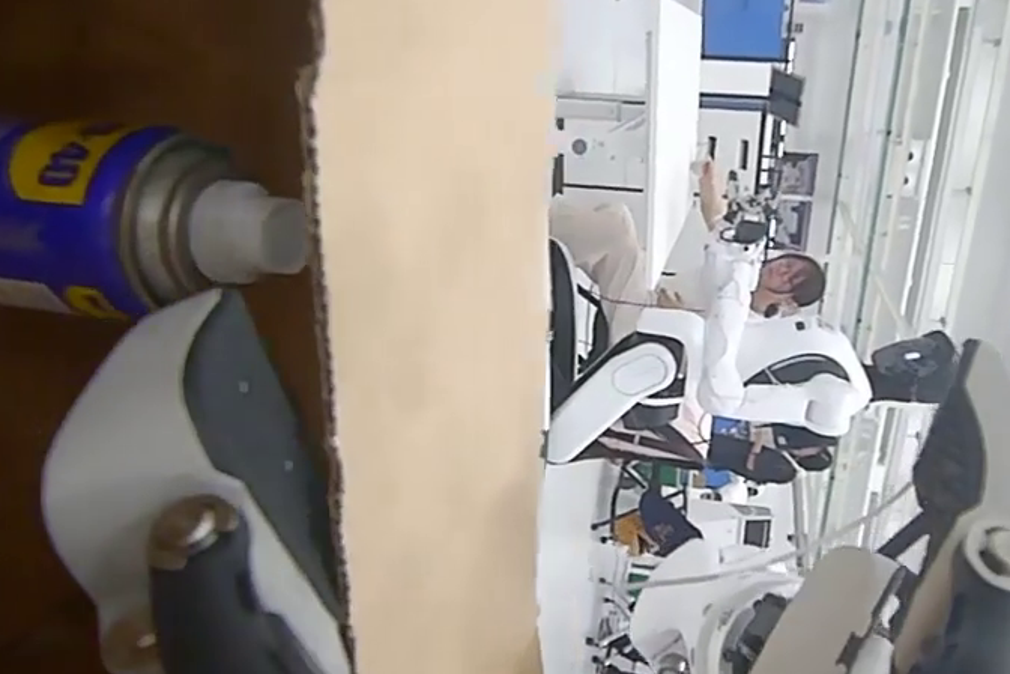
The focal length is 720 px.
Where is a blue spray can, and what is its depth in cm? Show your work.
Pixel: (6, 217)
Edge pixels: (56, 314), (67, 120)
Size in the image = sqrt((67 - 56)**2 + (314 - 120)**2) = 194 px
Physical size ~ 4.1 cm
Distance from the camera = focal length * physical size / size in the image = 720 * 4.1 / 194 = 15.2 cm
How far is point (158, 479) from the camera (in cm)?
7.8
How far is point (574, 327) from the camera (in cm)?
236.1
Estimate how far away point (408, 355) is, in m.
0.13
